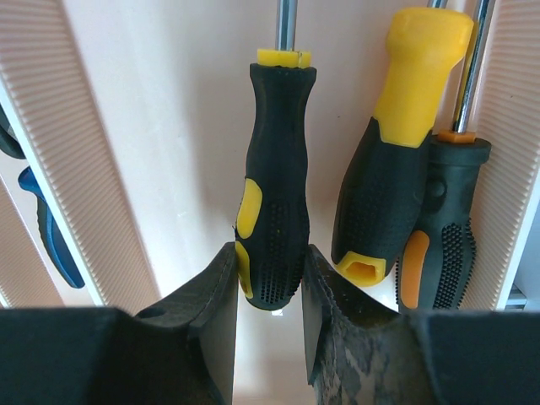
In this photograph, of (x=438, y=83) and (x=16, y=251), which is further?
(x=16, y=251)

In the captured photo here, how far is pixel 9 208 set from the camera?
229 mm

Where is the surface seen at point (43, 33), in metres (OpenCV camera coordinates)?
(-0.076, -0.057, 0.108)

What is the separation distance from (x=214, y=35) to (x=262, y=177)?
56 millimetres

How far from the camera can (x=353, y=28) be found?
0.117 metres

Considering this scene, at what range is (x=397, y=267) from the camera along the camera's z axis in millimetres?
155

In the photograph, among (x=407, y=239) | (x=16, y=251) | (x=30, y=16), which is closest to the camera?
(x=30, y=16)

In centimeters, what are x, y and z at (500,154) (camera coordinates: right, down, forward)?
(8.4, -1.9, 12.0)

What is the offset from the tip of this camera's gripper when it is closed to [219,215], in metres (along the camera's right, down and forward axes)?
(-0.024, -0.014, 0.005)

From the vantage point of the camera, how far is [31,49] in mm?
103

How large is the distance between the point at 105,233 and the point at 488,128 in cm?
15.6

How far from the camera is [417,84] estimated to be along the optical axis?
11.0 cm

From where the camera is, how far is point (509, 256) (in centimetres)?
12.3

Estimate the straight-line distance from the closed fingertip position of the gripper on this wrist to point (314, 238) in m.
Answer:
0.025

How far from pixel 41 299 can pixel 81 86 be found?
0.206 meters

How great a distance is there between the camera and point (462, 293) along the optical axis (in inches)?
5.77

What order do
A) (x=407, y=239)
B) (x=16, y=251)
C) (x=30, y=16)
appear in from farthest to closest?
(x=16, y=251), (x=407, y=239), (x=30, y=16)

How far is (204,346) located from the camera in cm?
6.9

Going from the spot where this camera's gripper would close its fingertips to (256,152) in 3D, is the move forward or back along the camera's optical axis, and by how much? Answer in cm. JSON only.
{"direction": "back", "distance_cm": 3.8}

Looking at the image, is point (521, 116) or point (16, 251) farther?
point (16, 251)

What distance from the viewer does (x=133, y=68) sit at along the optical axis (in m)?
0.124

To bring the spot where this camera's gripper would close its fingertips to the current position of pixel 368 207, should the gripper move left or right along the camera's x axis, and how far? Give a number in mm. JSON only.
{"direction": "right", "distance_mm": 37}

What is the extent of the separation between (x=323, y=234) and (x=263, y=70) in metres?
0.087

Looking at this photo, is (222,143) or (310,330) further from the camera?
(222,143)

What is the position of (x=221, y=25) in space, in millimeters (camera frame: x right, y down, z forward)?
(-19, -65, 118)

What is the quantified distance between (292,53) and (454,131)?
0.073m

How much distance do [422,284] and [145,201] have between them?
0.422 ft
